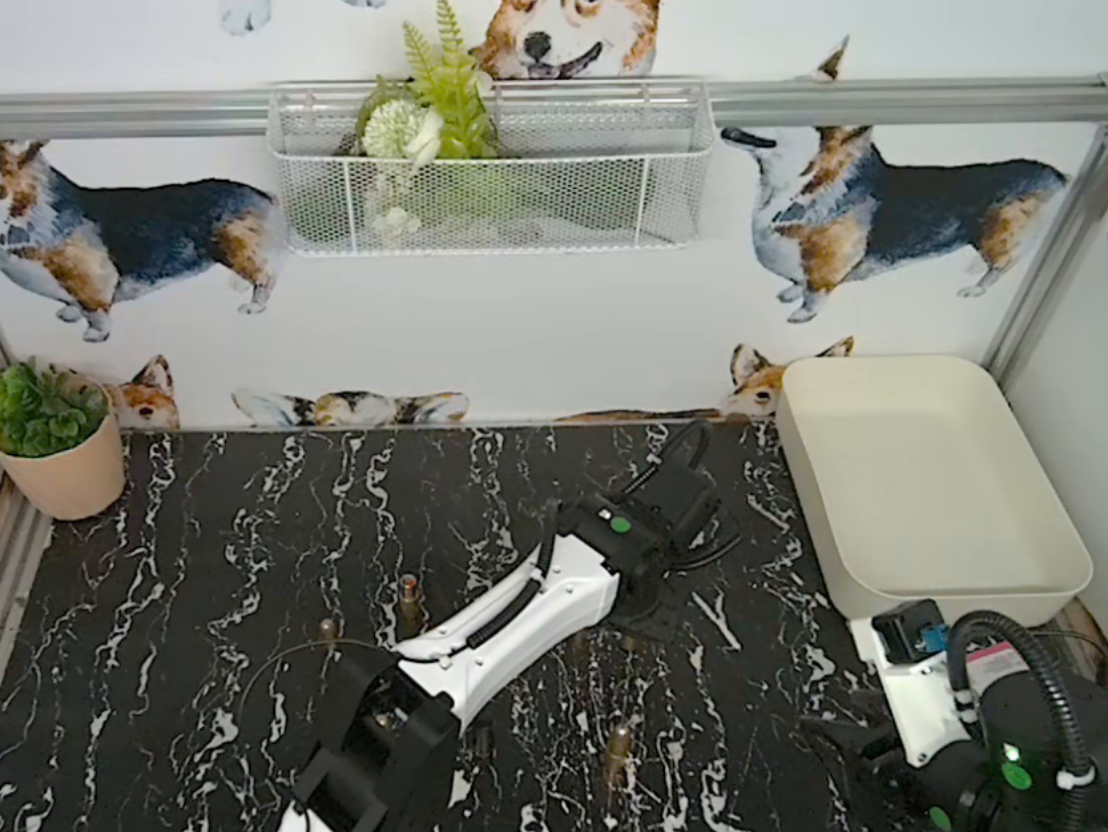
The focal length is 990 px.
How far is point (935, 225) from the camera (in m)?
1.080
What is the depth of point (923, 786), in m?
0.585
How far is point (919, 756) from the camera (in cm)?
59.2
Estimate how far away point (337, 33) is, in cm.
89.2
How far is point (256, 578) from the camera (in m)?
1.098
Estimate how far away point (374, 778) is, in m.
0.649
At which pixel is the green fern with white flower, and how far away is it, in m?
(446, 111), 0.833 m
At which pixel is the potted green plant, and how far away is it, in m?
(55, 433), 1.058 m
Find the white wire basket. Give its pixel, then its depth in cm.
(450, 165), 85.6 cm
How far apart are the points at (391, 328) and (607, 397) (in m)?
0.285
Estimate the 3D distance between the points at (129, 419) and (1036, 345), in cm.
109.7
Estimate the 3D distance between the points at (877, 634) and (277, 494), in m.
0.755
